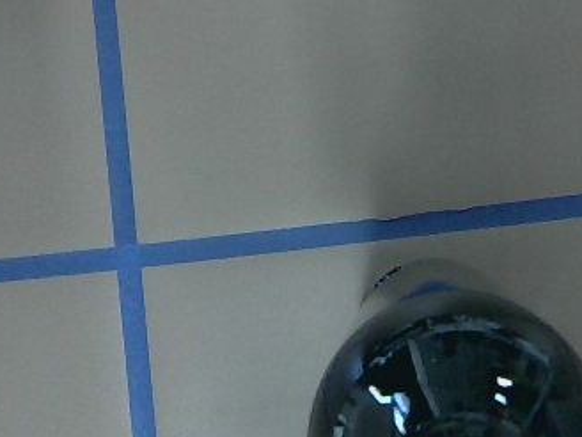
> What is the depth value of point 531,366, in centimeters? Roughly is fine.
Roughly 18 centimeters
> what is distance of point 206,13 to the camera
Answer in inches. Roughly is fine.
Roughly 14 inches
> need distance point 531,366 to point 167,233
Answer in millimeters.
Roughly 213 millimeters
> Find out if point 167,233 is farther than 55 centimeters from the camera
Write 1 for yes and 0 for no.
0
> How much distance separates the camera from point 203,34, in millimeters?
Roughly 359 millimeters
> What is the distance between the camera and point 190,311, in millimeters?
Roughly 365 millimeters
